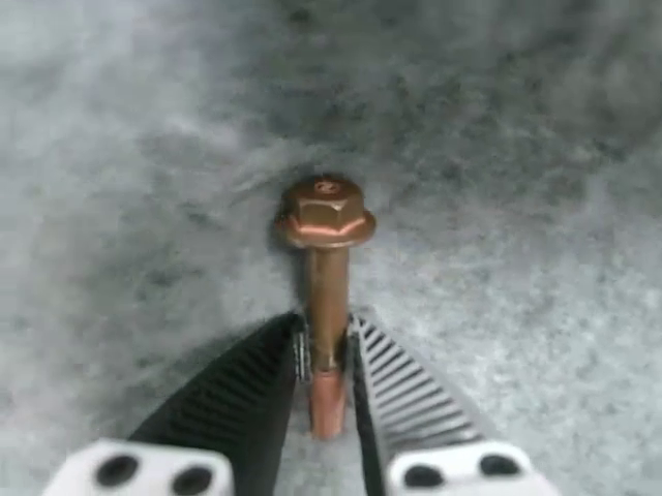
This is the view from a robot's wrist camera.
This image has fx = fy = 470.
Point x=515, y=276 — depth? About 11.4 cm.
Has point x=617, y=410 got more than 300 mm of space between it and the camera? No.
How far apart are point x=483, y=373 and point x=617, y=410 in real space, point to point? About 4.1 cm.
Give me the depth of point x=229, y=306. About 11.6 cm.
